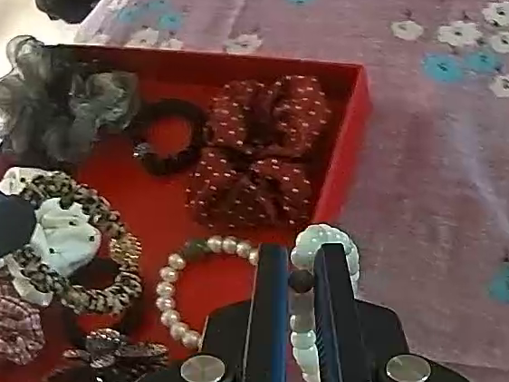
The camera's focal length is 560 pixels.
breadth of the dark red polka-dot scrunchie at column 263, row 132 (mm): 57
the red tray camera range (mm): 322
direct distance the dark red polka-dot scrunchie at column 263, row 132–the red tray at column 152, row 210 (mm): 82
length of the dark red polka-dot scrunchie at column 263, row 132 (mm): 81
